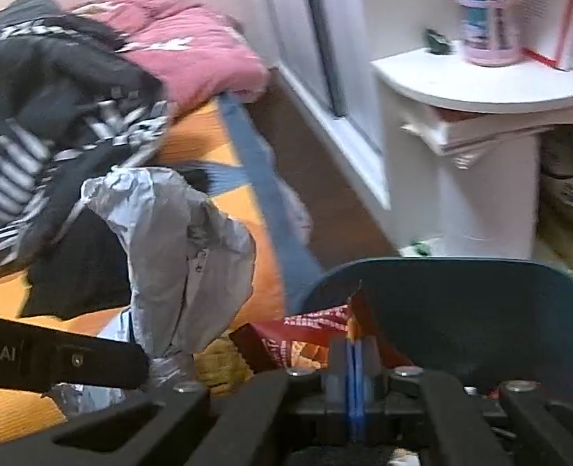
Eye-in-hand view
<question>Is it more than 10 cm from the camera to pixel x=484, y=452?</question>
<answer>no</answer>
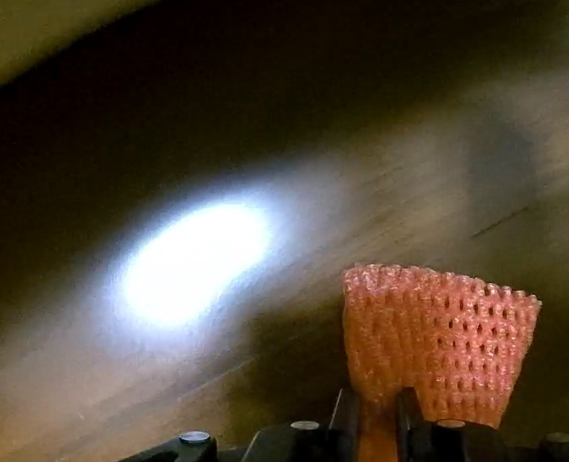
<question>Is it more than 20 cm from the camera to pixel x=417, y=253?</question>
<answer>yes</answer>
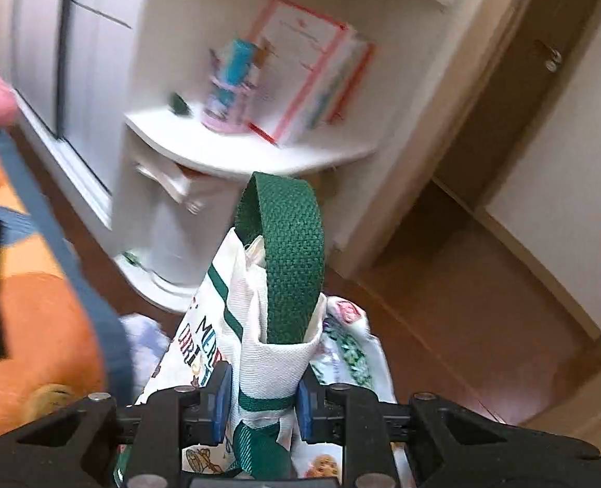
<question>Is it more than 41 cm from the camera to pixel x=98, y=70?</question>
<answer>yes</answer>
